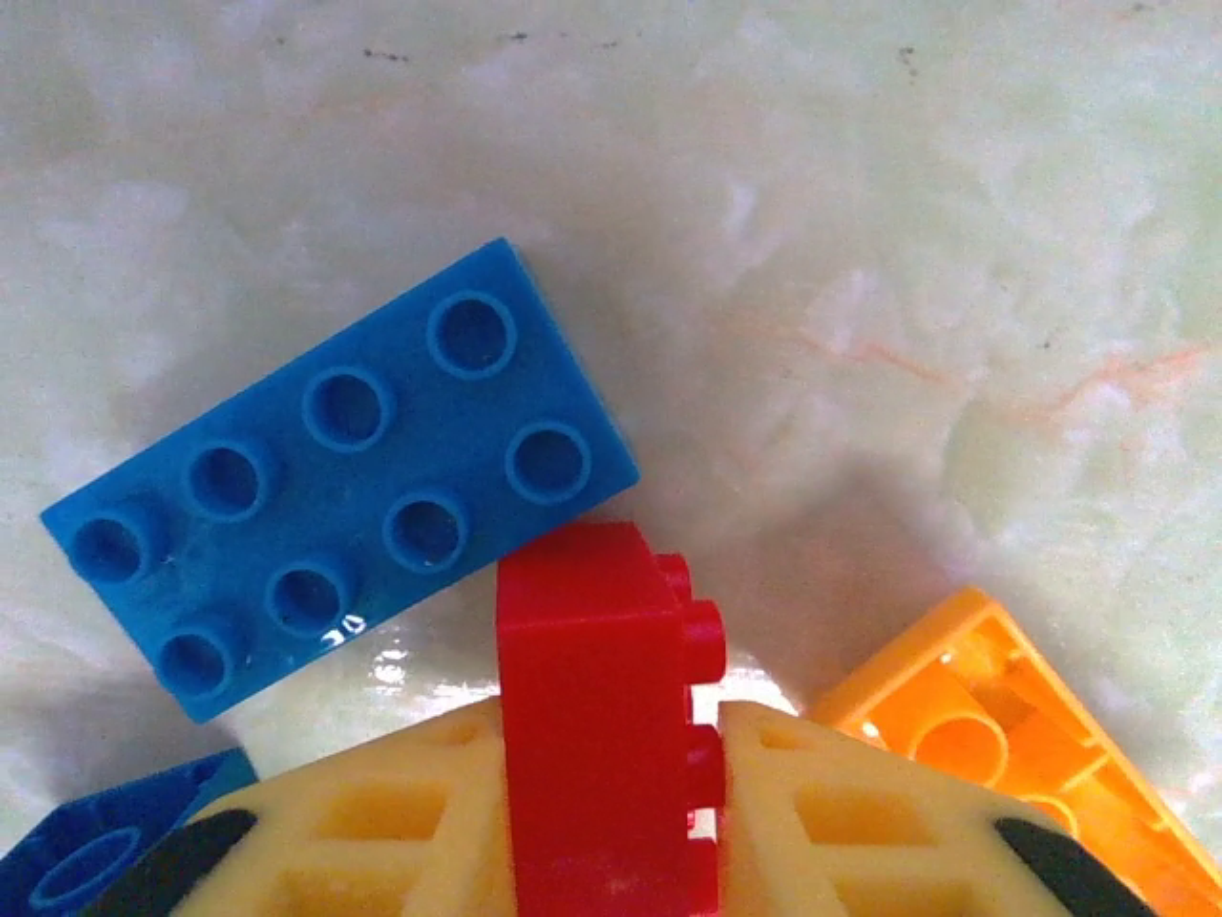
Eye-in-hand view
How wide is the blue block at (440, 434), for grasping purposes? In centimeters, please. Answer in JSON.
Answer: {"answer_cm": 3.1}
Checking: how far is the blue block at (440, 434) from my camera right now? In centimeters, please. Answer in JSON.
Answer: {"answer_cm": 8.5}
